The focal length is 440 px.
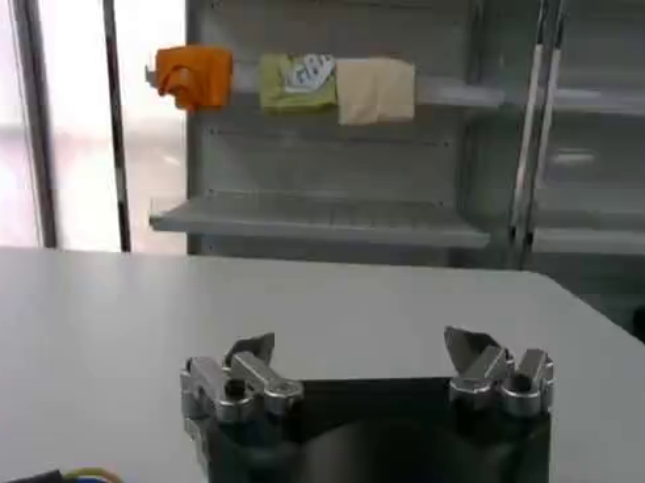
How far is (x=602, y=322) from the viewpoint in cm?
44.7

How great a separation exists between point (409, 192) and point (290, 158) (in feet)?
1.372

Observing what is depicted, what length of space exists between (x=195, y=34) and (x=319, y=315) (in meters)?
1.311

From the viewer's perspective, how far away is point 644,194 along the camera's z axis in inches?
56.29

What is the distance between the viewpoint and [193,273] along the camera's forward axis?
1.856 ft

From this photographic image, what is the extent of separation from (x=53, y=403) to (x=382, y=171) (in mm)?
1283

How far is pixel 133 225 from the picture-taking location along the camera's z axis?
5.923 feet

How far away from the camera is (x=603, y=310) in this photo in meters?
1.494

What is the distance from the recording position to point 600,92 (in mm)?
1060

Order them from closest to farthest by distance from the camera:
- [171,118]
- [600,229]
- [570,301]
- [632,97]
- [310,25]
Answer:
[570,301], [632,97], [600,229], [310,25], [171,118]

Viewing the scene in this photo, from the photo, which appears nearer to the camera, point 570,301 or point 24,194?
point 570,301

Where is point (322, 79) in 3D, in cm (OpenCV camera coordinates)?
(0.2, -39.4, 106.9)

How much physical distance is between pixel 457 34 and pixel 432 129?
0.306 meters

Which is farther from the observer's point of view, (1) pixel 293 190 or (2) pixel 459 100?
(1) pixel 293 190

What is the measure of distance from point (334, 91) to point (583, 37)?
90.4 centimetres

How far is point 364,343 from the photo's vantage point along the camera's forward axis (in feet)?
1.285

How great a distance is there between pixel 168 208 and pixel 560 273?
1308 mm

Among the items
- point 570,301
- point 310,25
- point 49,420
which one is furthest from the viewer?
point 310,25

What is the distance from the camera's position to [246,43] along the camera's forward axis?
4.727 feet

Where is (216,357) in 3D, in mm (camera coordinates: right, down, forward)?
(-86, 95, 360)

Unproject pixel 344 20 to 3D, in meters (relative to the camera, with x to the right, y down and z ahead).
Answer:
(0.073, -0.708, 1.400)

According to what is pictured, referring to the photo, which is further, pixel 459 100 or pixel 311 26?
pixel 311 26

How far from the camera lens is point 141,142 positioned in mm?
1726
